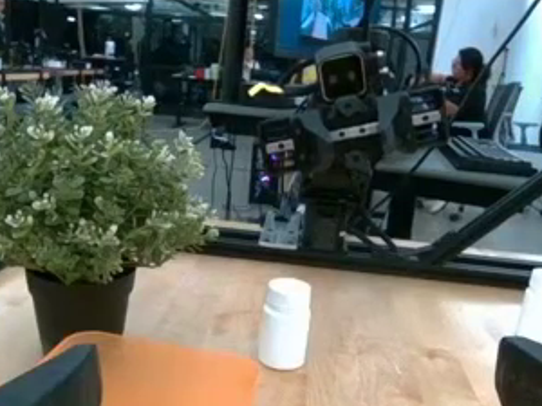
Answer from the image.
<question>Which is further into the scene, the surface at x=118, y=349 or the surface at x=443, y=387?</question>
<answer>the surface at x=443, y=387</answer>
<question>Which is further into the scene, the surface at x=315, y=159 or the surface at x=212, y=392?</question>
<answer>the surface at x=315, y=159</answer>
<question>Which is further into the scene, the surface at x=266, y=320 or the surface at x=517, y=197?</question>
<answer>the surface at x=517, y=197</answer>
